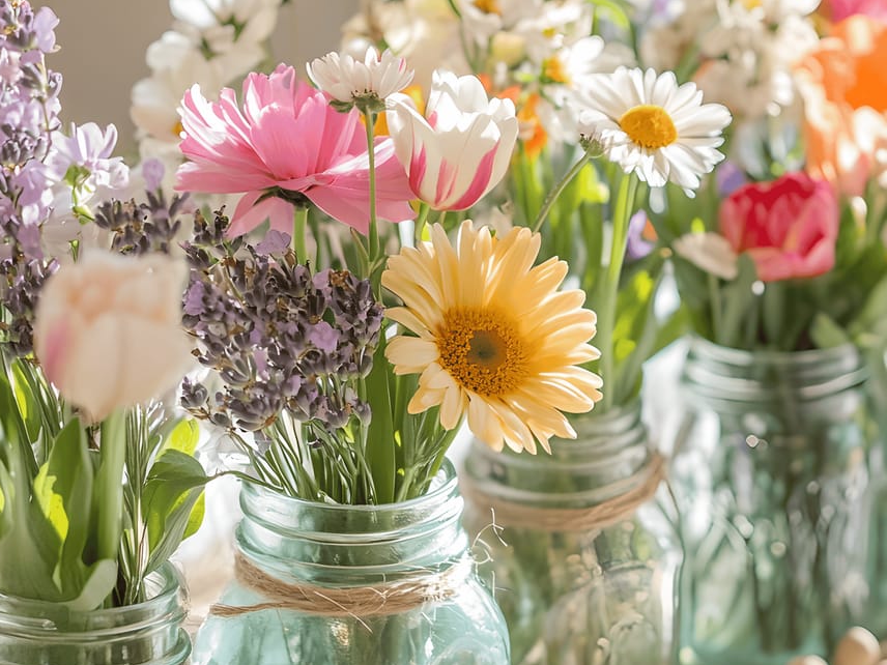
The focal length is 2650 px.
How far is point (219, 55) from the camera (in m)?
0.95
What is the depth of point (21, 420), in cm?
76.6
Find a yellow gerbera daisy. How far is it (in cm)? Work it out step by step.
Location: (492, 336)
Edge pixels: (421, 242), (569, 437)
Apparent size = √((569 − 421)² + (437 − 242)²) = 245 px
True size ≈ 7.0 cm
Depth = focal length × true size ÷ apparent size = 2650 × 7.0 ÷ 245 = 75.7 cm
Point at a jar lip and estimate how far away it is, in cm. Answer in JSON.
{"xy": [77, 618], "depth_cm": 74.7}
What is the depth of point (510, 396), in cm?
75.7
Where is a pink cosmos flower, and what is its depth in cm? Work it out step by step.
Location: (285, 155)
Edge pixels: (182, 124), (405, 190)
Apparent size = √((405 − 182)² + (190 − 124)²) = 233 px
True size ≈ 6.7 cm
Depth = focal length × true size ÷ apparent size = 2650 × 6.7 ÷ 233 = 76.2 cm
